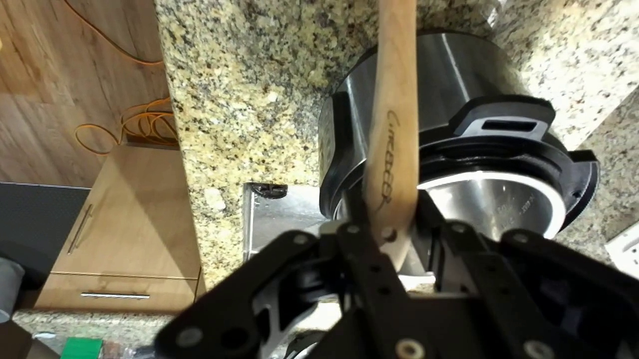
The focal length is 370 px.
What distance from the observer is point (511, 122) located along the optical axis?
0.275 meters

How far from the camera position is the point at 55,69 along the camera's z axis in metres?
1.436

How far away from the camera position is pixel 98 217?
1375 mm

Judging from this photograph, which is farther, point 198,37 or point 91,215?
point 91,215

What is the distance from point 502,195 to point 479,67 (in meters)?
0.138

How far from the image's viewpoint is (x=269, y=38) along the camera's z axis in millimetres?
423

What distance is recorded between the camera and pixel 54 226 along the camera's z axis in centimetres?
229.0

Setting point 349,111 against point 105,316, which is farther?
point 105,316

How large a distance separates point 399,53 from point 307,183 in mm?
470

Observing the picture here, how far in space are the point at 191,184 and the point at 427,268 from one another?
1.798 feet

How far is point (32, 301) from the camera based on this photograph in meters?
2.770

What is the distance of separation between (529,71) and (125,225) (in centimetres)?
138.3

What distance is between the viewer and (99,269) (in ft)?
4.084

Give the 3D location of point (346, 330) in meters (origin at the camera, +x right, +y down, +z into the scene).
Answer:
(0.006, 0.035, 0.085)

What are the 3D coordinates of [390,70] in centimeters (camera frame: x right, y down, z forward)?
(3.1, -4.9, 16.3)

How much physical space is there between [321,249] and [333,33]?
1.153ft

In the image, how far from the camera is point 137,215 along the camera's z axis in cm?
140.7

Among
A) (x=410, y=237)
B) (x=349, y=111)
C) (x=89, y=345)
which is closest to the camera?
(x=410, y=237)

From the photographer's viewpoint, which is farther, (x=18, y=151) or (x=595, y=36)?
(x=18, y=151)

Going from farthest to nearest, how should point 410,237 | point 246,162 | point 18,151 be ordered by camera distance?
point 18,151
point 246,162
point 410,237

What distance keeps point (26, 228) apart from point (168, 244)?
1.615m

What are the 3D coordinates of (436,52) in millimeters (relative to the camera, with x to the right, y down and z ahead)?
(112, -125, 358)

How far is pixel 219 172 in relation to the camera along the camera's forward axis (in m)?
0.602
